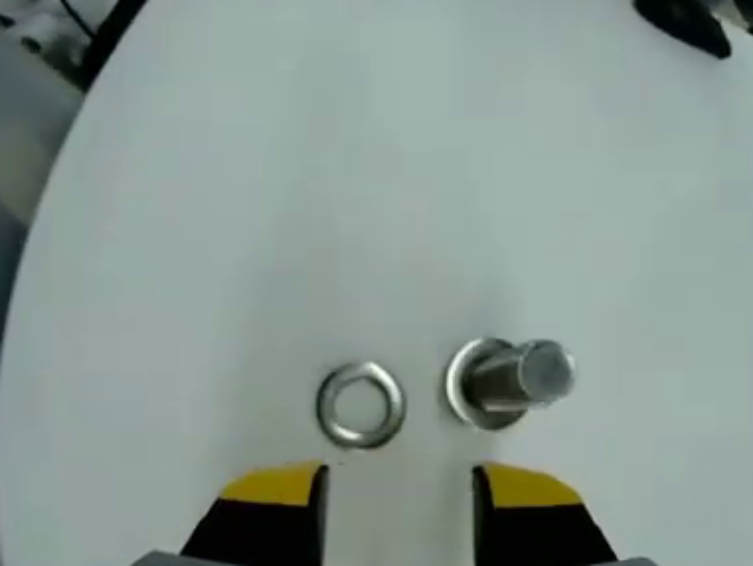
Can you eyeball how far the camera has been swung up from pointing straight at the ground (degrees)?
18°
